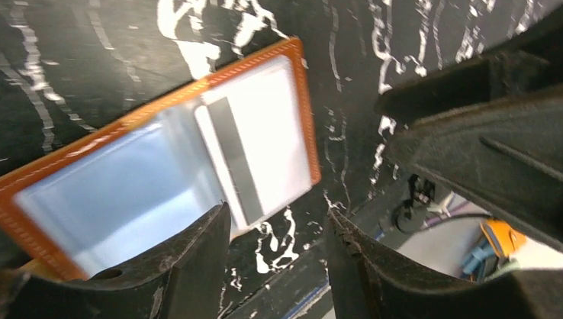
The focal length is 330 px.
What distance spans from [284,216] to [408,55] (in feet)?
0.528

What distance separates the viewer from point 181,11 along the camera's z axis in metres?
0.141

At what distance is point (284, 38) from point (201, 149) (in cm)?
7.6

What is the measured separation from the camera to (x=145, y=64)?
0.460 ft

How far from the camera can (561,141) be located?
4.57 inches

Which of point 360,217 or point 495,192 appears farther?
point 360,217

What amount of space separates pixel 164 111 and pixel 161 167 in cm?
2.6

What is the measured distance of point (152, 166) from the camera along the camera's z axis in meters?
0.152

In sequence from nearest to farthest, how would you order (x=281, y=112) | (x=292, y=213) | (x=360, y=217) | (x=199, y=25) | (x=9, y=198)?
(x=9, y=198), (x=199, y=25), (x=281, y=112), (x=292, y=213), (x=360, y=217)

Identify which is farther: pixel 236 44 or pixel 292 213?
pixel 292 213

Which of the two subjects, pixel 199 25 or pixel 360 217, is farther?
pixel 360 217

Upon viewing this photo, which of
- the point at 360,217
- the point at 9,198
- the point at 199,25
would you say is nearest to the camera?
the point at 9,198

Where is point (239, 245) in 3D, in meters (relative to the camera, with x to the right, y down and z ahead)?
(-0.029, 0.059, 0.226)

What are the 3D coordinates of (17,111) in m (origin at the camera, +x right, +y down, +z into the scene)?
(-0.095, -0.018, 0.118)

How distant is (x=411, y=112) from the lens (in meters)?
0.176

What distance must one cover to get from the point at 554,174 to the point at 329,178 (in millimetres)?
157

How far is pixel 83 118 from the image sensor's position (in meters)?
0.133

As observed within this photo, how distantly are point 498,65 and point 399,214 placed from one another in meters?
0.252

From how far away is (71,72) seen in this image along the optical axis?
124 millimetres

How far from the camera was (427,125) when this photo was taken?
12.7cm

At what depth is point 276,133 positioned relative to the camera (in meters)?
0.193

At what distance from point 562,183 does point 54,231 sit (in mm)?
204

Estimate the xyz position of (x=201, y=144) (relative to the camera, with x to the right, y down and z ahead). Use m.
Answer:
(-0.039, -0.007, 0.163)
